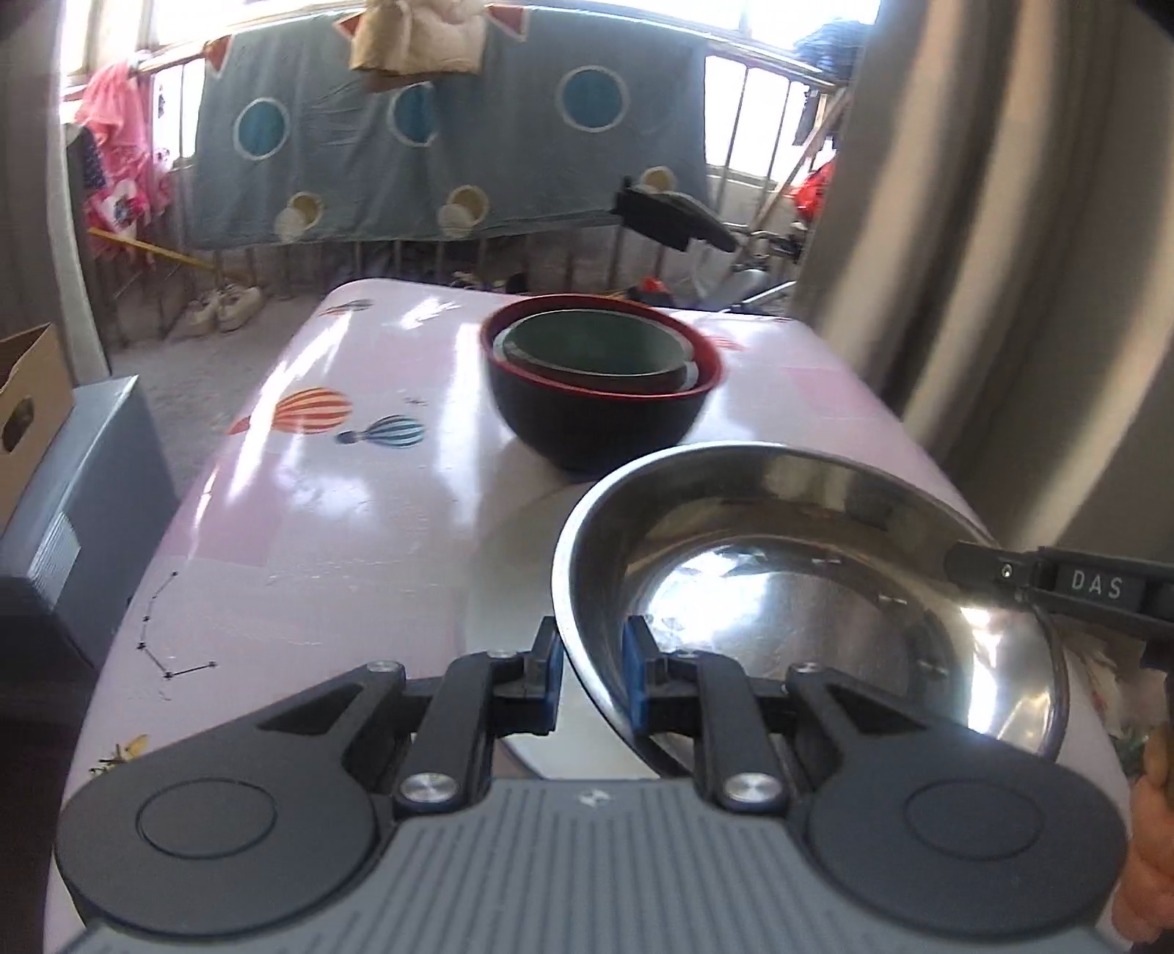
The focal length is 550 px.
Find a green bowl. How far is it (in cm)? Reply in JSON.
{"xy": [593, 349], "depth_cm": 36.7}
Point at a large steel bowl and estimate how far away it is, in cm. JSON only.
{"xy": [772, 558], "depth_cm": 20.8}
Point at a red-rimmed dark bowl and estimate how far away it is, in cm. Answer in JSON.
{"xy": [588, 432], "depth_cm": 30.5}
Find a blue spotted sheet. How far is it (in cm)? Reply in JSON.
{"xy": [577, 104], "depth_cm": 137.3}
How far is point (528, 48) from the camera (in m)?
1.235
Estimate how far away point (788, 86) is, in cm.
136.2
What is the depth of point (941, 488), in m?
0.424
